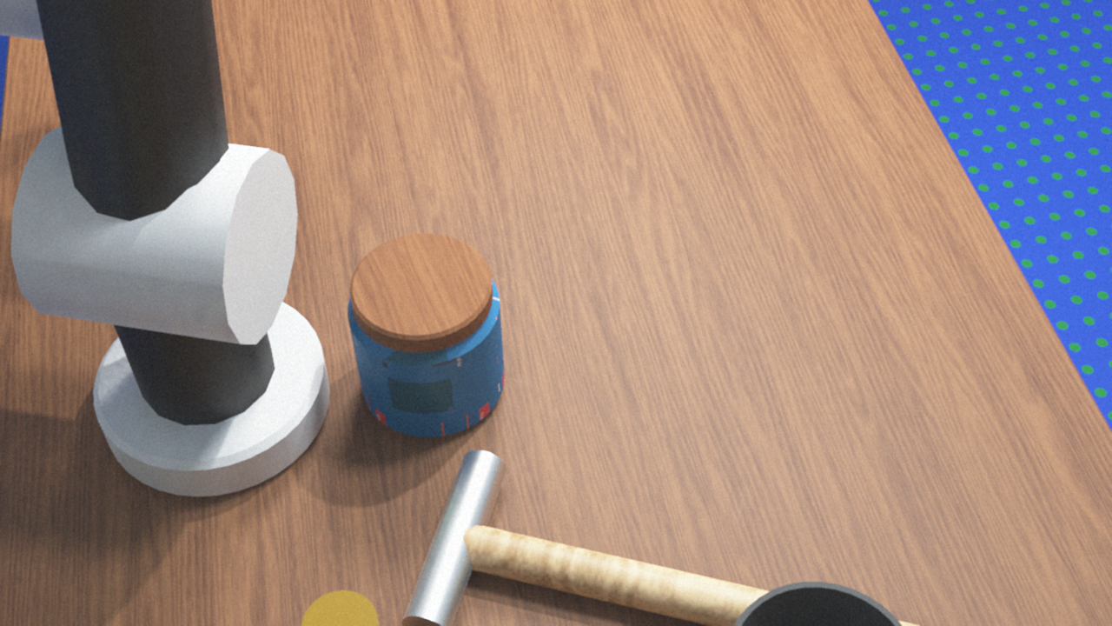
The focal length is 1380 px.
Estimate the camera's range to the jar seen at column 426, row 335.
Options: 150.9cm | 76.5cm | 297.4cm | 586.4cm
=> 76.5cm
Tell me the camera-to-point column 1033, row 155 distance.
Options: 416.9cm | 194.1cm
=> 194.1cm
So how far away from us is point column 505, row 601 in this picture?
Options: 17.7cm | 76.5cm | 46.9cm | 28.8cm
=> 76.5cm
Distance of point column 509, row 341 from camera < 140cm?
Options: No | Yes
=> Yes
